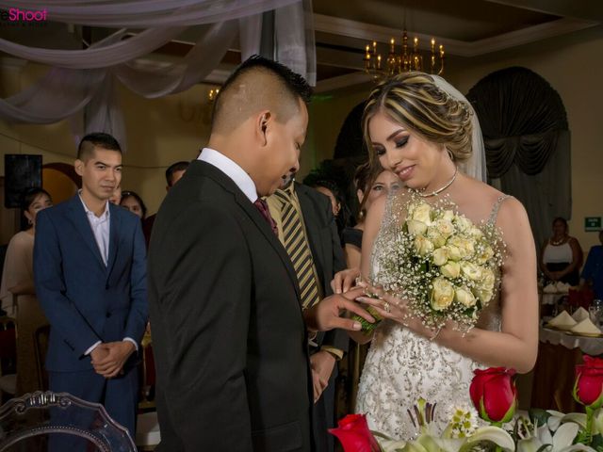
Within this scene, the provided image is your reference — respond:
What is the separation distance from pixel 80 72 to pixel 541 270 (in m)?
7.85

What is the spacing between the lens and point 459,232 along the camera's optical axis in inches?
79.2

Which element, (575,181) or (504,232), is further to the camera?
(575,181)

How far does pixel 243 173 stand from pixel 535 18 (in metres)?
11.1

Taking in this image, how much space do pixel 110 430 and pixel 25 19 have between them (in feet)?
13.6

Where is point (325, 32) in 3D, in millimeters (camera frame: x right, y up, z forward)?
(361, 2910, 11516)

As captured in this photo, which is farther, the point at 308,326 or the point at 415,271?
the point at 308,326

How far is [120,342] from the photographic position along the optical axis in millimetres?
3732

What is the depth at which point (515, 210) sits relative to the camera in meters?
2.42

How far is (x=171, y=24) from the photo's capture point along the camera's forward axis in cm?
505

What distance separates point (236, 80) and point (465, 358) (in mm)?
1196

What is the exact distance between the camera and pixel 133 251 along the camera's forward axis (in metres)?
3.88

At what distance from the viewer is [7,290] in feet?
20.7

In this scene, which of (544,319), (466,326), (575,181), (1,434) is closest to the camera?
(1,434)

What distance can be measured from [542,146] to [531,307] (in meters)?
10.7

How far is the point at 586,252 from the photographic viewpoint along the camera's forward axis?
11.8 metres

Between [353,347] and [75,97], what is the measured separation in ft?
11.6

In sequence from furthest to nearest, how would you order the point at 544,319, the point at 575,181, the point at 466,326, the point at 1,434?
the point at 575,181 → the point at 544,319 → the point at 466,326 → the point at 1,434

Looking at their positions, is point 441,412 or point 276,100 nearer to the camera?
point 276,100

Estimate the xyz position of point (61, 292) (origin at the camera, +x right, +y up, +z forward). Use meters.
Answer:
(-1.15, -0.32, 3.69)

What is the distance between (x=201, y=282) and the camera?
63.0 inches

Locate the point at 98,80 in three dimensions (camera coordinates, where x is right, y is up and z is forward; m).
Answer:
(-1.79, 1.28, 6.76)

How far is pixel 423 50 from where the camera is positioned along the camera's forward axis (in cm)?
1288
